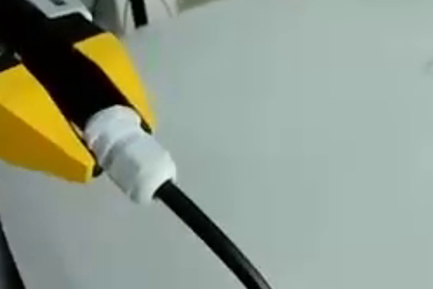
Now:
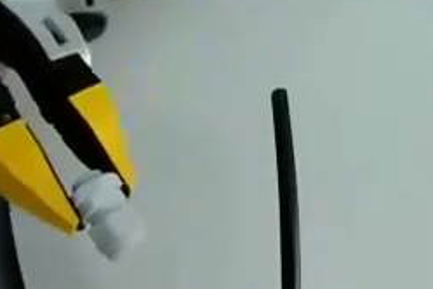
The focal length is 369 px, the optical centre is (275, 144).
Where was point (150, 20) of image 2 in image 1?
hidden
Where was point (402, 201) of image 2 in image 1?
[385, 176]
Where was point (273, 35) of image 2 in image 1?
[232, 59]
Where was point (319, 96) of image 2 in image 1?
[286, 103]
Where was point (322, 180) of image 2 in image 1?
[307, 173]
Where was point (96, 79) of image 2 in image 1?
moved
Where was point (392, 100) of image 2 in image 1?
[354, 93]
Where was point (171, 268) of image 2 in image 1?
[183, 280]
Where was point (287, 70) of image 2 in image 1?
[252, 86]
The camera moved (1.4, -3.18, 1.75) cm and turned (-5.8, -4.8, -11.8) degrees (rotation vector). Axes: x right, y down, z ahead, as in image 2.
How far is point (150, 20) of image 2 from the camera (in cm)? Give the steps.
In image 1: hidden, so can't triangulate
Depth ≈ 50.1 cm
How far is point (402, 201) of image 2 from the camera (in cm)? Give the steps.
In image 1: (385, 176)
Lens distortion: too large to triangulate
Depth ≈ 32.6 cm
